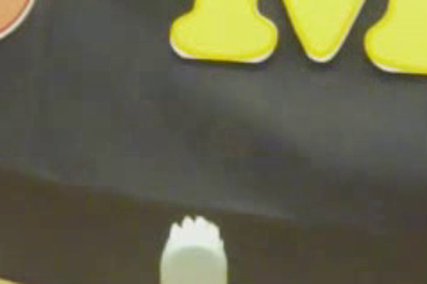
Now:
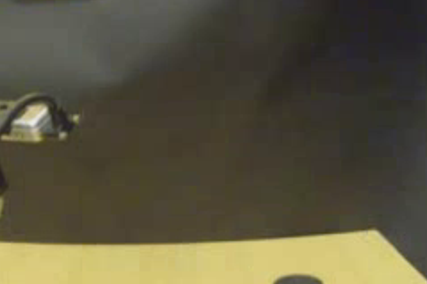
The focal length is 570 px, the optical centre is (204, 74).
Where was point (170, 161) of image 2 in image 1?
out of view
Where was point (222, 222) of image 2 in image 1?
out of view
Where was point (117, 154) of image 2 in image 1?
out of view
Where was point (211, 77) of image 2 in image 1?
out of view
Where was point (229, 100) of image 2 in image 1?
out of view
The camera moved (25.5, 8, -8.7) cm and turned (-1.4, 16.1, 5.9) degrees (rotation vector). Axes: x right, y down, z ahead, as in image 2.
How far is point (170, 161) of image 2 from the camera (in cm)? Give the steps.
In image 1: out of view, so can't triangulate
Estimated depth ≈ 70.6 cm
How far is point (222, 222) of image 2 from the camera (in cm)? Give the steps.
In image 1: out of view, so can't triangulate
Estimated depth ≈ 72.4 cm
